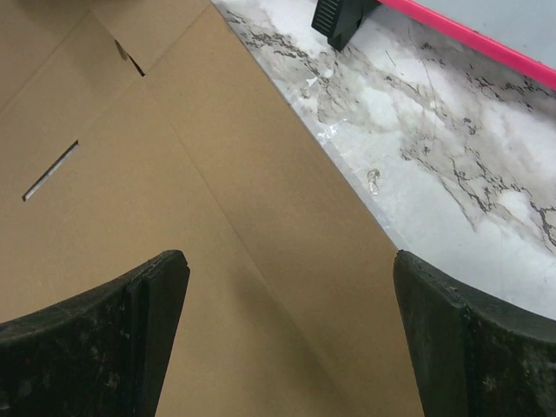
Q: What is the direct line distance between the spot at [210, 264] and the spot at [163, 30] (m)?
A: approx 0.144 m
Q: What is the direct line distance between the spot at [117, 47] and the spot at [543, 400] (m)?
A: approx 0.271 m
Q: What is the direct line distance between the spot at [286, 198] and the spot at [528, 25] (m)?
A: approx 0.121 m
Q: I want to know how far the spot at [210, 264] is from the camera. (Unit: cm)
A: That's 20.4 cm.
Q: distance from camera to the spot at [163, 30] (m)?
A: 0.232 m or so.
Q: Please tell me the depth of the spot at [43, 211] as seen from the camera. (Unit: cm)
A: It's roughly 25.5 cm from the lens.
